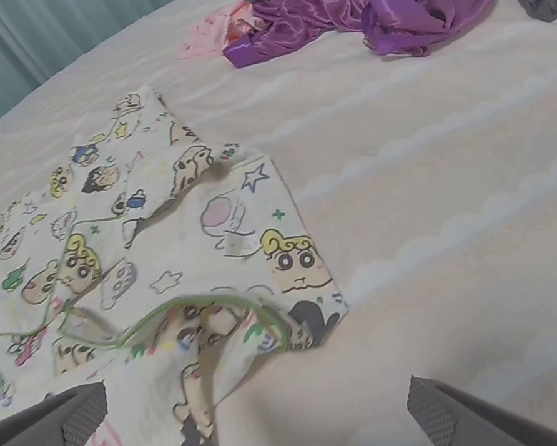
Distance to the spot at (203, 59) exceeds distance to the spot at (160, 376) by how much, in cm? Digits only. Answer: 30.3
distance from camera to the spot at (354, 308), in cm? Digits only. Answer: 16.2
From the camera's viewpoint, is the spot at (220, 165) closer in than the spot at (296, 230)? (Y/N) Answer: N
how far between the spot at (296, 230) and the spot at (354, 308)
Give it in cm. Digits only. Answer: 6.1
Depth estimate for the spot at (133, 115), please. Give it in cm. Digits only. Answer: 37.8
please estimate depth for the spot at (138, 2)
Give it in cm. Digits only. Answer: 121.0
